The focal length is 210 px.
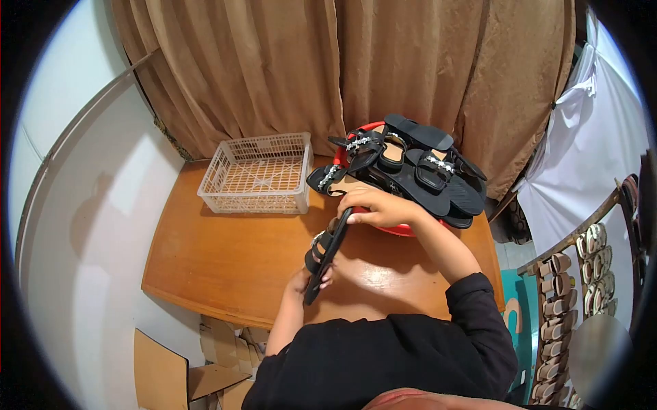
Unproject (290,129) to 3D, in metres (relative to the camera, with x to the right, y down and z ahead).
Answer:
(-0.179, -0.306, 0.828)

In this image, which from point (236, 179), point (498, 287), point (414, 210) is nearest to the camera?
point (414, 210)

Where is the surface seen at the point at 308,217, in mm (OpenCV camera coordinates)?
(-93, 55, 789)

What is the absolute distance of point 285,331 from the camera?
0.389 m

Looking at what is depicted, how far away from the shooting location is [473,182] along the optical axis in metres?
0.523

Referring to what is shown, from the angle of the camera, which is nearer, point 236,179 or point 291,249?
point 291,249

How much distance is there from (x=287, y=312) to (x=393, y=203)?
317 millimetres

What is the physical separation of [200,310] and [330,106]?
901 millimetres

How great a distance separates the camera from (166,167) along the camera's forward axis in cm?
88.2

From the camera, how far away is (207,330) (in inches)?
40.93

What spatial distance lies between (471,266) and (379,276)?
369 millimetres

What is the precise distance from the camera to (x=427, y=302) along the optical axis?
56.8cm

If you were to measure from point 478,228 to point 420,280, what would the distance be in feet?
1.114

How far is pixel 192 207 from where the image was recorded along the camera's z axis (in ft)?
2.789

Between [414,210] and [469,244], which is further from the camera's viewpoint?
[469,244]

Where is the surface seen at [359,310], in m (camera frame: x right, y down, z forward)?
(0.076, 0.324, 0.572)

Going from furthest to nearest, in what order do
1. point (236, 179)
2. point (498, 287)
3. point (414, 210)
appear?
point (236, 179) > point (498, 287) > point (414, 210)

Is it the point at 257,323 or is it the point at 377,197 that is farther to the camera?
the point at 257,323

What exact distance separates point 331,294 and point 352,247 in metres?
0.179

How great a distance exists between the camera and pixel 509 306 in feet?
1.993

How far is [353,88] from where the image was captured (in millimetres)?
652

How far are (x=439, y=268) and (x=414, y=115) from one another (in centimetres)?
65.3

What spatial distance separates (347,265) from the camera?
67.5 cm
